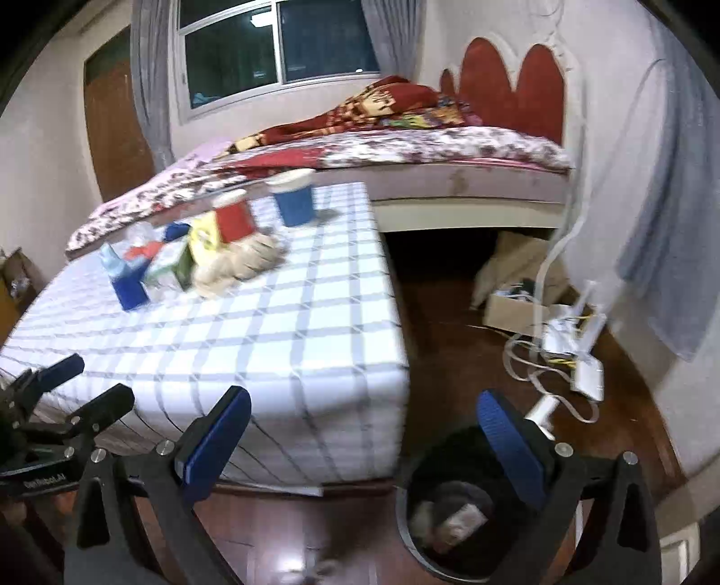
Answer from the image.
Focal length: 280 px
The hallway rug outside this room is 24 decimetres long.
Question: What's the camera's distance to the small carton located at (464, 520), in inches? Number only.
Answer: 14.6

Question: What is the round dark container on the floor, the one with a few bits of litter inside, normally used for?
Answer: It is normally used for collecting rubbish until it is thrown out.

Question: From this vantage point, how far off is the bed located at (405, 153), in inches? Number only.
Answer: 24.0

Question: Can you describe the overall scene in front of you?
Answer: I'm in a bedroom with a table covered by a white checked cloth, holding two cups and a cluster of small colourful items. Behind it is a bed with a patterned cover and a red headboard, below a window with grey curtains. On the right, white cables and devices lie on the dark floor near an open cardboard box.

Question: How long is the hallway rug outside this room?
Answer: 24 decimetres.

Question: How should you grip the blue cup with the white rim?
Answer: Gently around its sides, keeping it upright.

